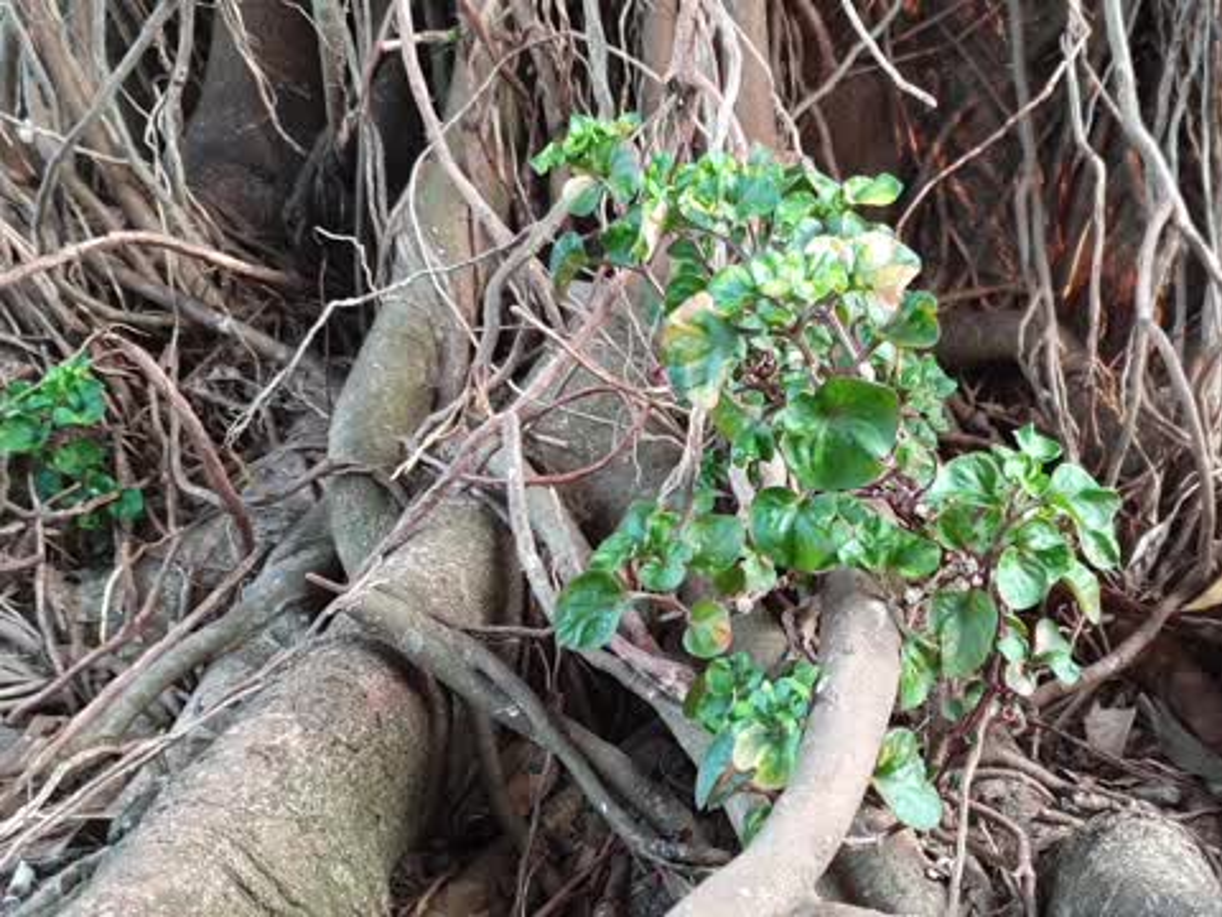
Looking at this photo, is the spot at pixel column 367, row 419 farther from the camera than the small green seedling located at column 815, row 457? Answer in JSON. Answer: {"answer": true}
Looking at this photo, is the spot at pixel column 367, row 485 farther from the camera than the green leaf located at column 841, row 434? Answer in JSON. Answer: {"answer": true}
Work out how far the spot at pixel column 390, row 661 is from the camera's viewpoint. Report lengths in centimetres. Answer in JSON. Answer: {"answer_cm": 134.0}
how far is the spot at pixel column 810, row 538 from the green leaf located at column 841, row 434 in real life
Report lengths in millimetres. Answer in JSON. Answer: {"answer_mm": 73}
